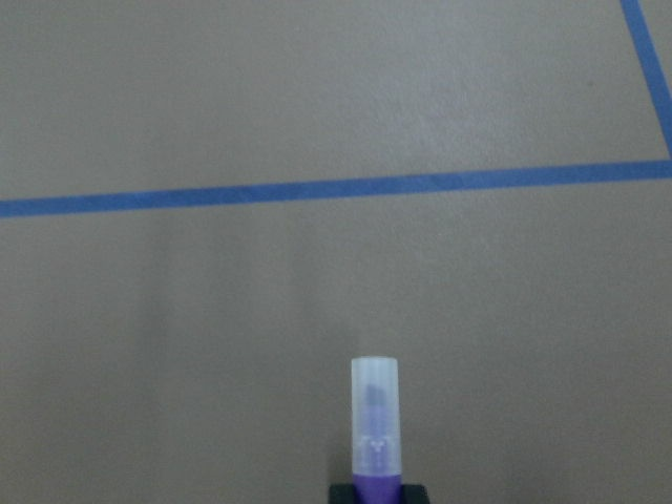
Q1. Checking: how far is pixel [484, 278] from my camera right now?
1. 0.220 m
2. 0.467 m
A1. 1

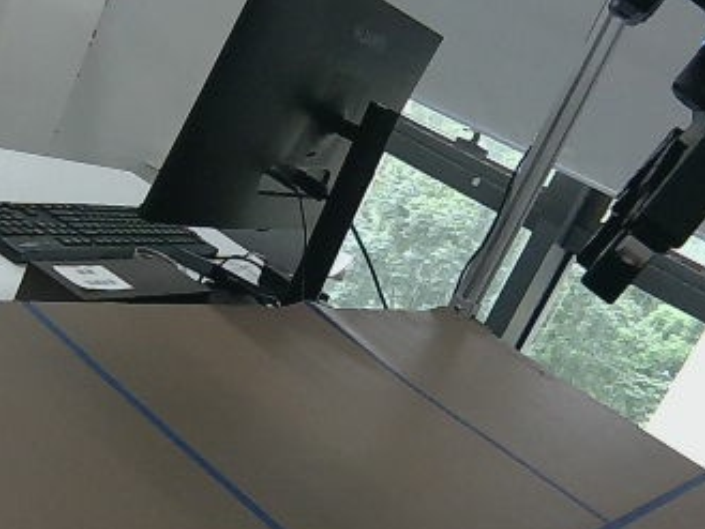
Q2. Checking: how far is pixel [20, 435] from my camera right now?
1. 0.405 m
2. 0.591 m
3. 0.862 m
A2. 2

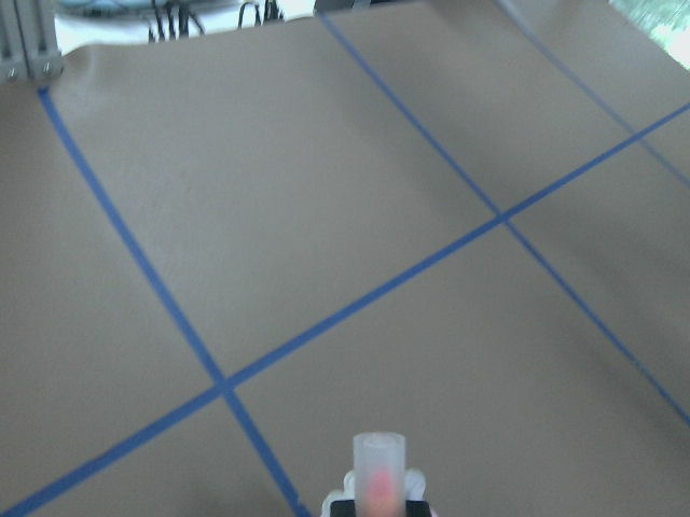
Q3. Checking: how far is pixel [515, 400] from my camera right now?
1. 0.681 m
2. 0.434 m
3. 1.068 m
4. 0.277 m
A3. 2

